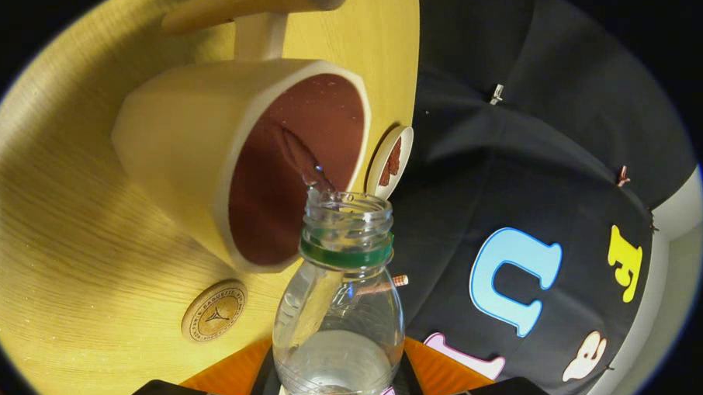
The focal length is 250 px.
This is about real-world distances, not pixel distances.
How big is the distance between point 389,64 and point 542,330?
2.850 ft

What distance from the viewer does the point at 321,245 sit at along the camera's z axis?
0.085 metres

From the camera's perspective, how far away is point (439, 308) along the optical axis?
575 millimetres

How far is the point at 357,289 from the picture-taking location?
0.283ft

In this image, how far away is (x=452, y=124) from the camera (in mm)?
860

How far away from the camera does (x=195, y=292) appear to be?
188mm

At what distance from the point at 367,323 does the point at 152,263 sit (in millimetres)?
166

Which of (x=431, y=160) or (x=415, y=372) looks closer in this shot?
(x=415, y=372)

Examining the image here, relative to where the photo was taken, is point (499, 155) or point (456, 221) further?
point (499, 155)

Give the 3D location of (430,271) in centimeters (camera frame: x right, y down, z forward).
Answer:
(21.3, 22.1, 62.6)

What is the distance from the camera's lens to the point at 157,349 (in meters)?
0.147

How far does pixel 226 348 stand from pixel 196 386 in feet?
0.896

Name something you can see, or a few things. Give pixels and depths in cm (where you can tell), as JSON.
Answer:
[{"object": "cup", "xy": [185, 137]}, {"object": "round coaster", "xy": [214, 310], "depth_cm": 20.5}, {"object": "black cloth wall", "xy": [534, 176], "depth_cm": 73.8}, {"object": "round pale wooden table", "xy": [68, 199]}, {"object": "tilted bottle", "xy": [338, 323], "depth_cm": 8.3}]

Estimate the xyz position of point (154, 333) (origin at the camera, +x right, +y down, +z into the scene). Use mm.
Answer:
(-181, 134, 146)

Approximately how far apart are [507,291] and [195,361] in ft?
2.411

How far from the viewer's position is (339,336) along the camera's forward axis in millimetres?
82

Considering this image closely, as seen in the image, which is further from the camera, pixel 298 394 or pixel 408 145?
pixel 408 145

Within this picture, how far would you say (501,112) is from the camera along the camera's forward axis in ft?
2.672
